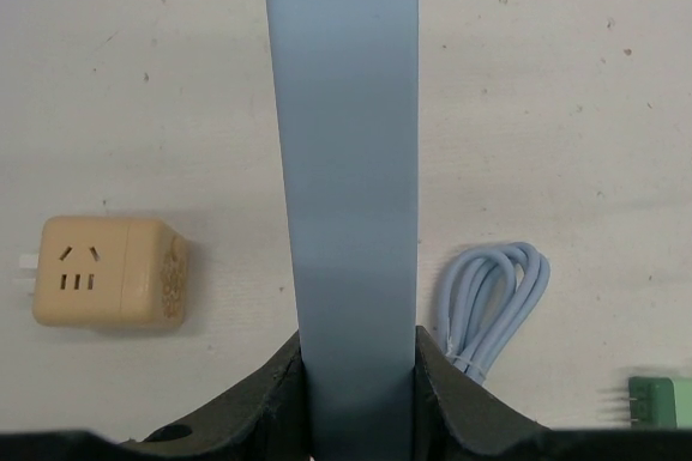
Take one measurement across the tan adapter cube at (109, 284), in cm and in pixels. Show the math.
Real size: about 5.5 cm
Edge pixels: (108, 327), (111, 218)
Size in the image = sqrt((111 - 108)^2 + (327 - 218)^2) = 109 px
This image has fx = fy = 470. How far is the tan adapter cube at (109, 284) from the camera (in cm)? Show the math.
Distance = focal length * real size / size in the image = 470 * 5.5 / 109 = 23.7 cm
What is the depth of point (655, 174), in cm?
35.0
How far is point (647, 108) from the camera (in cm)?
36.1
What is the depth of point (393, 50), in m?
0.08
